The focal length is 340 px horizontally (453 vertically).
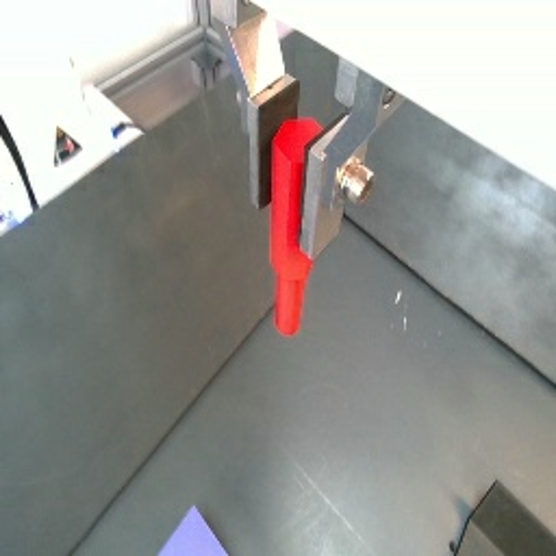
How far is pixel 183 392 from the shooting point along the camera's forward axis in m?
0.371

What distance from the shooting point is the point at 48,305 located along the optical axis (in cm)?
29.7

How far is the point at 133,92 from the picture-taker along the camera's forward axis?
2.403 ft

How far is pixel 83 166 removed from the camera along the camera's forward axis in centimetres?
42.8

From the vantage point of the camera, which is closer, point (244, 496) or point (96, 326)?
point (96, 326)

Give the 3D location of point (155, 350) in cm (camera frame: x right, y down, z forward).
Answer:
(-12.1, 5.5, 35.3)

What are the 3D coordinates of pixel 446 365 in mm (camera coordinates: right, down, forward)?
(215, 79, 415)

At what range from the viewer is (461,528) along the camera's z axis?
0.335 metres

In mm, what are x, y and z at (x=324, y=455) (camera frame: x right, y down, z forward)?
(57, 141, 364)

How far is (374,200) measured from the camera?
49.2 centimetres

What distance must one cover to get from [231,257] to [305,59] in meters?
0.220

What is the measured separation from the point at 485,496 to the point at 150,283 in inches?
14.43

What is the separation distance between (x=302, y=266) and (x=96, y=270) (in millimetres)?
235

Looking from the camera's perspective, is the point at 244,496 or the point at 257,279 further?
the point at 257,279

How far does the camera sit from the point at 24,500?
289 millimetres

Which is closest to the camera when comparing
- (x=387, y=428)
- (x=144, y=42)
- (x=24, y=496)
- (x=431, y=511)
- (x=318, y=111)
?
(x=24, y=496)

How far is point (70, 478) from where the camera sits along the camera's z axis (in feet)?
1.014

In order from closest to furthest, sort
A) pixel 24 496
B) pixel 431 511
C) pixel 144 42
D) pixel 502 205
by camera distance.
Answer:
pixel 24 496, pixel 431 511, pixel 502 205, pixel 144 42

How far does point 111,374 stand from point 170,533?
12.8cm

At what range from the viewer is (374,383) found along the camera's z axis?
1.322ft

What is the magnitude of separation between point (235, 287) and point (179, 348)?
8.5 centimetres

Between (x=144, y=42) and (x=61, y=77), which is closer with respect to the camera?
(x=61, y=77)

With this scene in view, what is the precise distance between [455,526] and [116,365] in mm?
356
